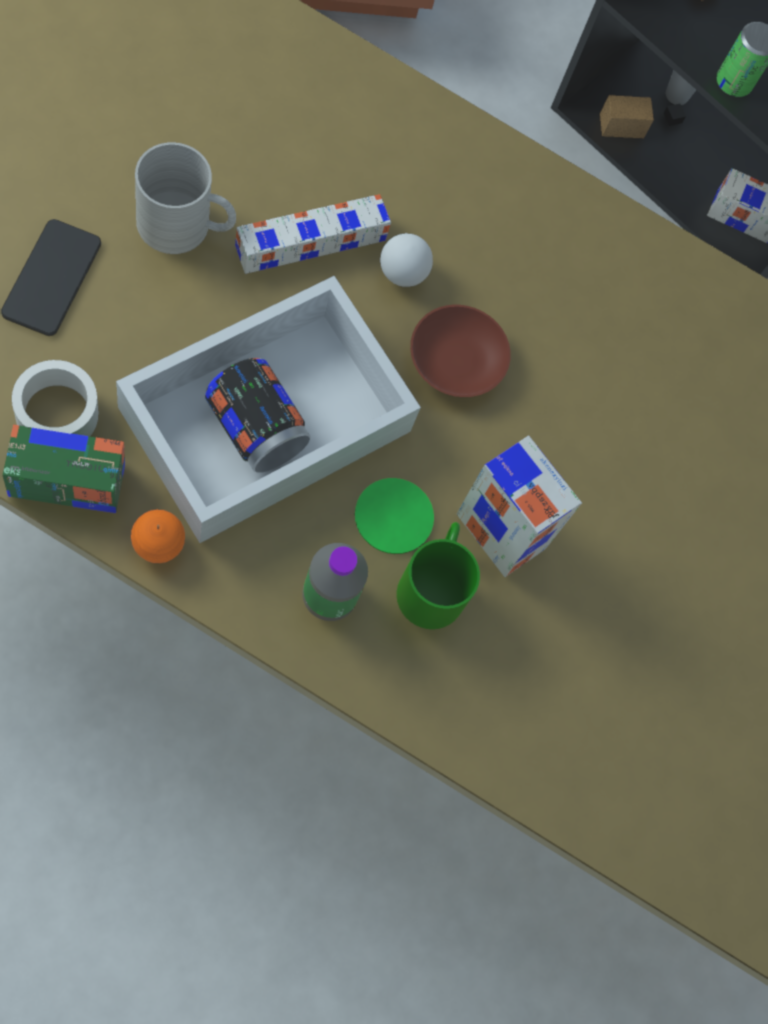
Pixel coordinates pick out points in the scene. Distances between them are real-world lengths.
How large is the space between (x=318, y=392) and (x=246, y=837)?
82.9 centimetres

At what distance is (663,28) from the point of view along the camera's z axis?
254.9 centimetres

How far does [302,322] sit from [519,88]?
123.6 cm

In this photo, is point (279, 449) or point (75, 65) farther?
point (75, 65)

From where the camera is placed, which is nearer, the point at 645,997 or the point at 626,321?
the point at 626,321

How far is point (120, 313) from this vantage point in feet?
6.006

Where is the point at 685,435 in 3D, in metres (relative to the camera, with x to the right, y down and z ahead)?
(0.387, -0.098, 1.888)

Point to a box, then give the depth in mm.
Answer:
(64, 468), 1677 mm

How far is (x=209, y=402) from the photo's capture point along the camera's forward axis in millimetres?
1755

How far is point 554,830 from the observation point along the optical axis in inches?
66.60

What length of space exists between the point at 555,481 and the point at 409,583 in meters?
0.202

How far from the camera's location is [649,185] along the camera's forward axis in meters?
2.818

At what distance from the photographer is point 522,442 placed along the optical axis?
5.465 feet

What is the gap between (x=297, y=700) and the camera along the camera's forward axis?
94.39 inches

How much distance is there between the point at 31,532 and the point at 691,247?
45.62 inches

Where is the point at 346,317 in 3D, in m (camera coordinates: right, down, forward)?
(-0.046, -0.238, 1.798)

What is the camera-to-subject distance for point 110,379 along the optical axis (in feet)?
5.903

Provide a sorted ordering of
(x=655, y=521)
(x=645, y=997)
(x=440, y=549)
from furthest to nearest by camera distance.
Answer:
(x=645, y=997) > (x=655, y=521) > (x=440, y=549)
